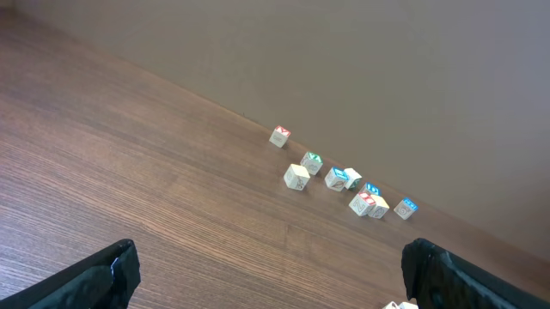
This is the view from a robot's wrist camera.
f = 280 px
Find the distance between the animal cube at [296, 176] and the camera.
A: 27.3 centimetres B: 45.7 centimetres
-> B
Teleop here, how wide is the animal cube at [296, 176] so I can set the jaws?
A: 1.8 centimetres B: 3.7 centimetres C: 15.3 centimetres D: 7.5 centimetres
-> B
